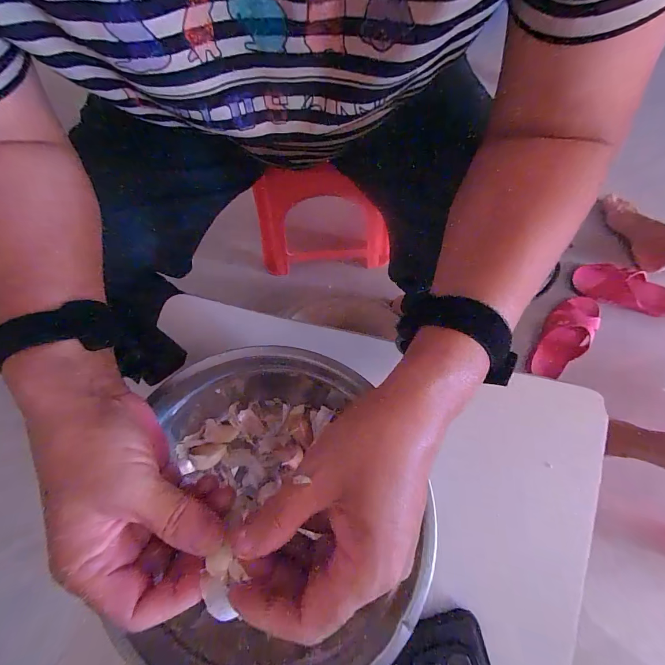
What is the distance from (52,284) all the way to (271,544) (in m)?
0.198

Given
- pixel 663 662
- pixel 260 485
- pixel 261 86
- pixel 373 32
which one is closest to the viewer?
pixel 373 32

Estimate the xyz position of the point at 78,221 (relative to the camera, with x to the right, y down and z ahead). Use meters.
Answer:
(-0.187, -0.081, 0.251)

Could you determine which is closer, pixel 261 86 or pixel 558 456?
pixel 261 86

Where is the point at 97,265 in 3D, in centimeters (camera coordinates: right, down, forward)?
(-17.5, -5.0, 25.5)

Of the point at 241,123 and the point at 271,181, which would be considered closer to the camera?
the point at 241,123

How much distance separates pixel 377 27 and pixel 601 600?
133.3 cm

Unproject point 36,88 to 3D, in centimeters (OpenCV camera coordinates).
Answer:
(-21.3, -17.6, 24.6)

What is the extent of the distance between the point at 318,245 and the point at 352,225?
0.259ft

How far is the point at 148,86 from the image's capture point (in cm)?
21.3

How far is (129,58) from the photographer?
0.192 meters

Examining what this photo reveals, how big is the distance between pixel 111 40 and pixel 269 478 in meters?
0.306

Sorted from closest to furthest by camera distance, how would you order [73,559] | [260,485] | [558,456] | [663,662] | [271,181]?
[73,559], [260,485], [558,456], [271,181], [663,662]

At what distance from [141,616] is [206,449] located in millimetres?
129

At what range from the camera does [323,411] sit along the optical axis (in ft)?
0.954

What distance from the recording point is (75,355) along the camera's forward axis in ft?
0.642

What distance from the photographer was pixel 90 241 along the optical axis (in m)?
0.257

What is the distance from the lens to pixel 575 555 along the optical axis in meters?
0.292

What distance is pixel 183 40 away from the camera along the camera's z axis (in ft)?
0.651

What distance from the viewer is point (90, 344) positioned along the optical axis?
0.684ft

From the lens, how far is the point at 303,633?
14.7 centimetres

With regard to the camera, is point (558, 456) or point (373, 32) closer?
point (373, 32)

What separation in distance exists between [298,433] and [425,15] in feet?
0.925
